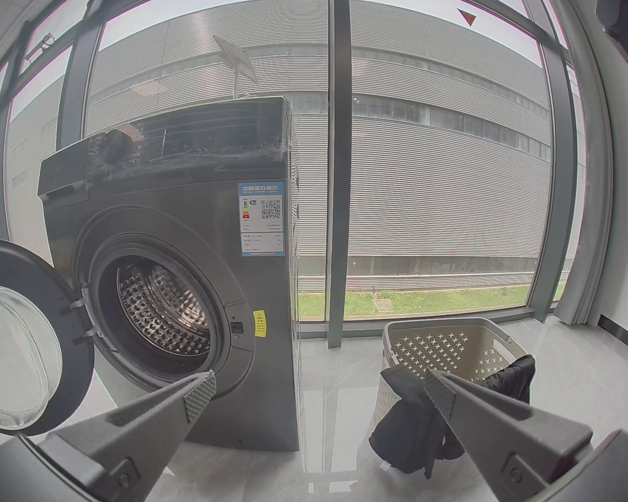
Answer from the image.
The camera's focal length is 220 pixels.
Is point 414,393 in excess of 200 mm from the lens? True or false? True.
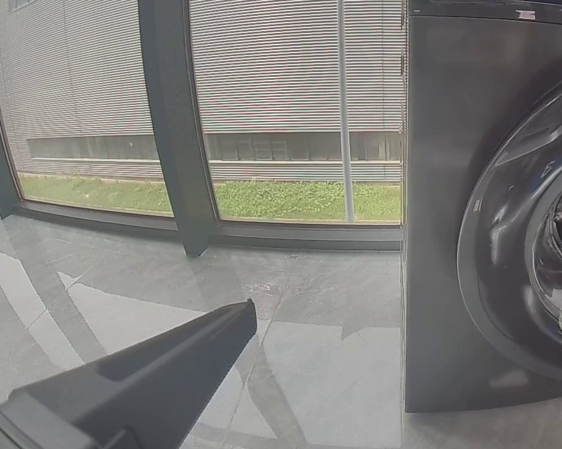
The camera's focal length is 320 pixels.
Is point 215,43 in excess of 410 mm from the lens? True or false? True.
